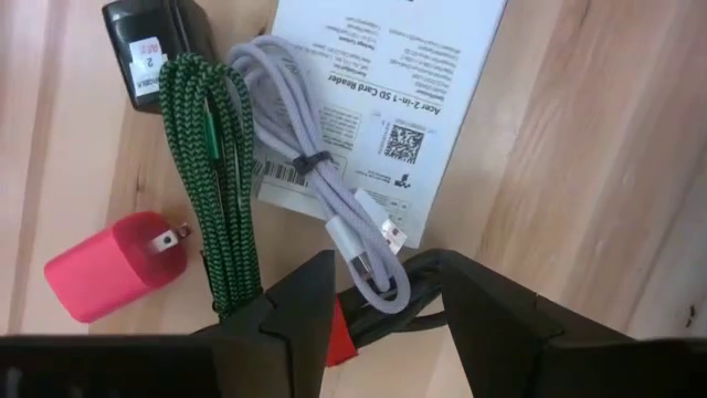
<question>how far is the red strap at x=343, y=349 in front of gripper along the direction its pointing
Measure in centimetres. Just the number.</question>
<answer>1.4</answer>
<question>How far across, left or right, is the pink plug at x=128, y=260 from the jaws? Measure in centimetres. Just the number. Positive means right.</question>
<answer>-10.3</answer>
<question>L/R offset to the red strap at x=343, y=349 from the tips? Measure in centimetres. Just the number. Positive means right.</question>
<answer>-1.5</answer>
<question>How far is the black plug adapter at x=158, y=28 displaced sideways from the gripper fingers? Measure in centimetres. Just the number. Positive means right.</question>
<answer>-8.5</answer>
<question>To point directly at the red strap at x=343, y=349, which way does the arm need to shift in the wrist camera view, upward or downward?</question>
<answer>down</answer>
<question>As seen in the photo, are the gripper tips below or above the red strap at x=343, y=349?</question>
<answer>above</answer>
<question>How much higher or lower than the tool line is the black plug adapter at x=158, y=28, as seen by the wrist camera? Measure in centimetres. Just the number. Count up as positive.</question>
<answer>6.9</answer>
